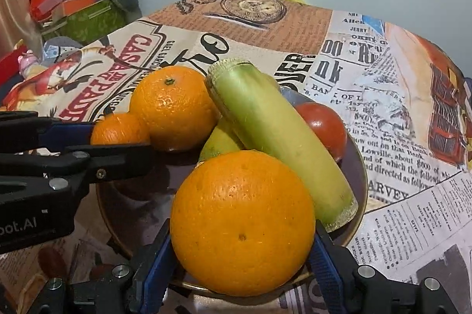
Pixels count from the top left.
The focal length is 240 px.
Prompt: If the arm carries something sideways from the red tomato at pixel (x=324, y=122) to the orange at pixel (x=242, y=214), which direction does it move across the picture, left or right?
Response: left

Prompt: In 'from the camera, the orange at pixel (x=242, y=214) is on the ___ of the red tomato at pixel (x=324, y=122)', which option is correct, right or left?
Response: left

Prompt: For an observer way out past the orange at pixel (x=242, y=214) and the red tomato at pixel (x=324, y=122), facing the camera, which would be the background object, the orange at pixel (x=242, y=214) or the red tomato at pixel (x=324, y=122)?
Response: the orange

